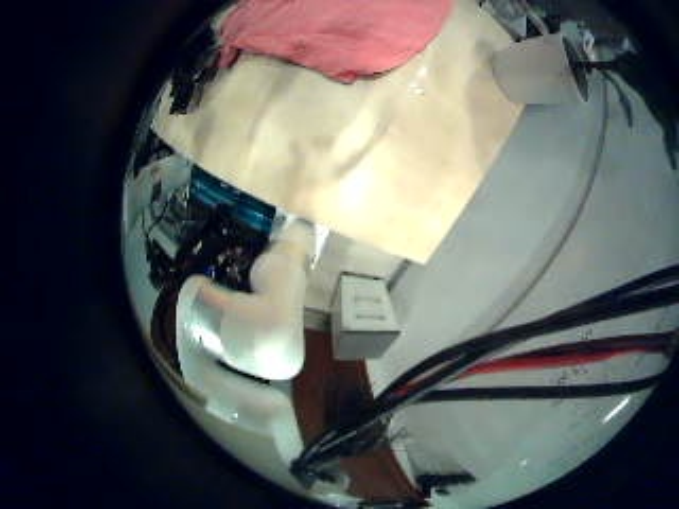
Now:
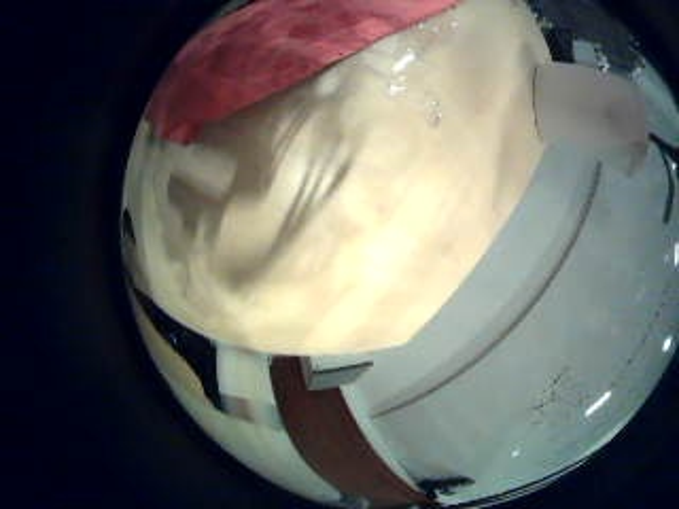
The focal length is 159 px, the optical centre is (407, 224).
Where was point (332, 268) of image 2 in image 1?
[382, 154]
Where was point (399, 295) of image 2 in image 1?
[418, 190]
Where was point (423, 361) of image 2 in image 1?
[448, 328]
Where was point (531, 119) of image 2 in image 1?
[496, 86]
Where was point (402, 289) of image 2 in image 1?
[419, 184]
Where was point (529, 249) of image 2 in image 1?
[545, 211]
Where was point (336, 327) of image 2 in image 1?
[377, 205]
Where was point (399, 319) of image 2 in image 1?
[420, 218]
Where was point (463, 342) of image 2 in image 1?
[487, 305]
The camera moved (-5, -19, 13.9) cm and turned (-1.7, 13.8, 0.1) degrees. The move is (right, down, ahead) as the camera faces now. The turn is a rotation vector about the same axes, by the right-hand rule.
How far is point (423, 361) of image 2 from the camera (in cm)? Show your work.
Match in image 1: (448, 328)
Lens distortion: too large to triangulate
Estimated depth ≈ 70.1 cm
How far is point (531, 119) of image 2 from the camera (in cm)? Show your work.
Match in image 1: (496, 86)
Lens distortion: too large to triangulate
Estimated depth ≈ 19.4 cm
